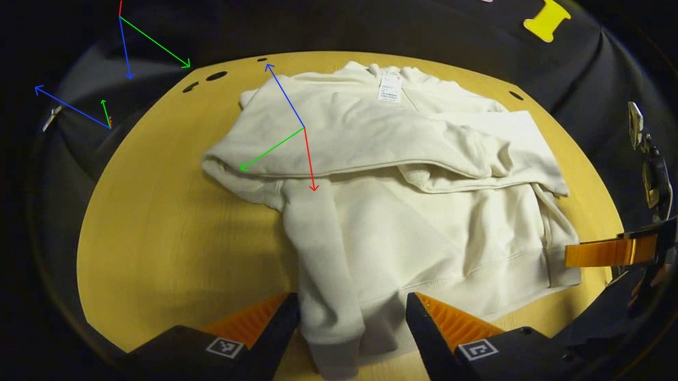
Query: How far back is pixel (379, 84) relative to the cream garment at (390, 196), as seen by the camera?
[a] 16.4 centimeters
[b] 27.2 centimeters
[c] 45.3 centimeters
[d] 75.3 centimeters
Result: a
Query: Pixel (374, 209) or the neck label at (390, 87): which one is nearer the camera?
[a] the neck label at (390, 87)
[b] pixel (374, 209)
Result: b
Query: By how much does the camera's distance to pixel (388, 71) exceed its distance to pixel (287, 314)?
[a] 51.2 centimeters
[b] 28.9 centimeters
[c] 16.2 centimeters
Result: b
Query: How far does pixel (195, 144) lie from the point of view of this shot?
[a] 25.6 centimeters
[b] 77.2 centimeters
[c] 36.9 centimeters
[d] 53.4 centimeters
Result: a
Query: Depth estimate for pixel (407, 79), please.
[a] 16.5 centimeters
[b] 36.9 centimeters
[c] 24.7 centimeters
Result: b
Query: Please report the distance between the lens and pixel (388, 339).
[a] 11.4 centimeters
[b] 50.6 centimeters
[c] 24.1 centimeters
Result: a
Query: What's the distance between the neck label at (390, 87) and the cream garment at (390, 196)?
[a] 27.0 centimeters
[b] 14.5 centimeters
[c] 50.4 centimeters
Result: a
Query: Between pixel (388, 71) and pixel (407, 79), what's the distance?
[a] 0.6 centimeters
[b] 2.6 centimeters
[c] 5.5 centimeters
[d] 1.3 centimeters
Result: c
